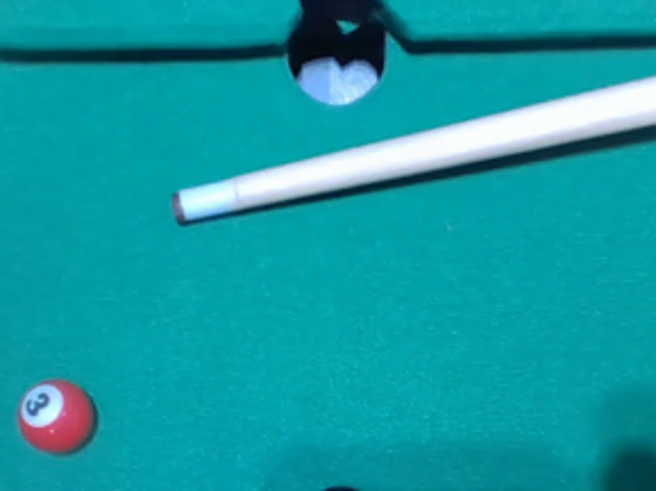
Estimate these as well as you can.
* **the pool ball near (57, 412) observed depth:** 35cm
